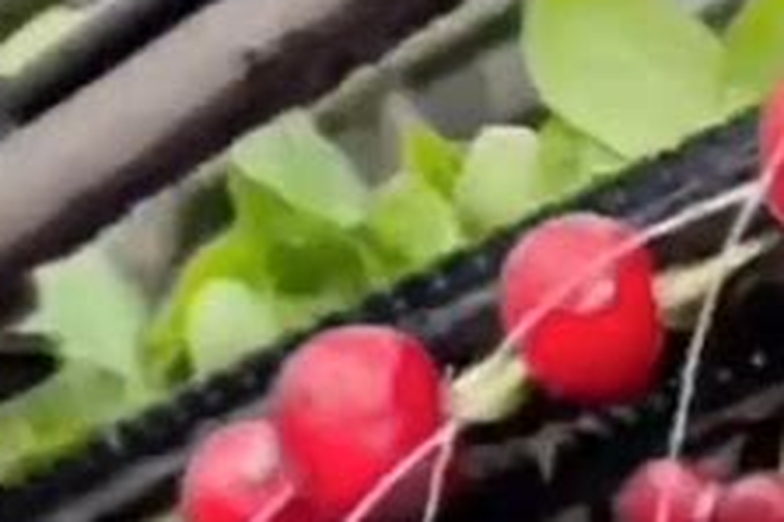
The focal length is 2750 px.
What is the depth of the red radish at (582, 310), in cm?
35.8
